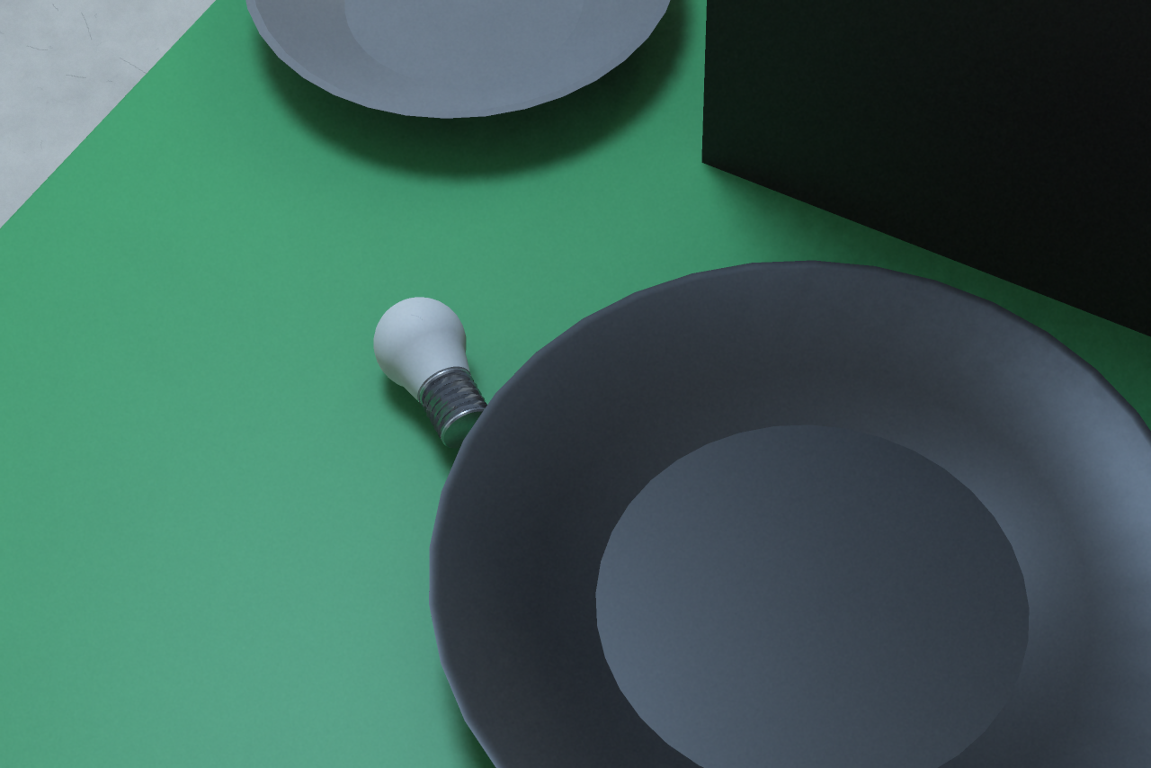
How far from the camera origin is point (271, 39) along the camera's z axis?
0.731m

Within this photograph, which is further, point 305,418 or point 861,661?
point 305,418

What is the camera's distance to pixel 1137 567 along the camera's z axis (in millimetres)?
612

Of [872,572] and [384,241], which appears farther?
[384,241]

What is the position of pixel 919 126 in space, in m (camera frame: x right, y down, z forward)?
(0.100, -0.075, 0.662)

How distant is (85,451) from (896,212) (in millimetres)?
253

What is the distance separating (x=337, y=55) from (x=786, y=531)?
228 mm

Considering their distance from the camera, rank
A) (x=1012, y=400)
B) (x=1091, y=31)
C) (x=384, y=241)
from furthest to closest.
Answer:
(x=384, y=241)
(x=1012, y=400)
(x=1091, y=31)

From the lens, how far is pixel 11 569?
25.21 inches

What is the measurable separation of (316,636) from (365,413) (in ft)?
0.249

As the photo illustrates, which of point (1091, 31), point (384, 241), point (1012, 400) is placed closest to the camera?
point (1091, 31)

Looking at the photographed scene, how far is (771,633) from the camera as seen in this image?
618 millimetres

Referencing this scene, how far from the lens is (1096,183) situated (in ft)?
2.110

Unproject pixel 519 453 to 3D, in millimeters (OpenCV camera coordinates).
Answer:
(-16, 19, 637)

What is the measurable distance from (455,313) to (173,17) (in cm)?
117.5

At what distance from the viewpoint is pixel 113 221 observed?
716mm

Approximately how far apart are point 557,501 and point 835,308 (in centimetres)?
10.2

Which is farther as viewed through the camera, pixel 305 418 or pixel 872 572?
pixel 305 418

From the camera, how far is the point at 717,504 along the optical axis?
0.643 metres

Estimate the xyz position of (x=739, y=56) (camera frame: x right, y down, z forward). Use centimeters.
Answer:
(4.9, -9.8, 67.9)

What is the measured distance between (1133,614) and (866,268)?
0.129 metres

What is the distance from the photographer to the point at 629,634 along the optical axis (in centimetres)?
61.8

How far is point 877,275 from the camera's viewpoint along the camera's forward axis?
0.664 meters
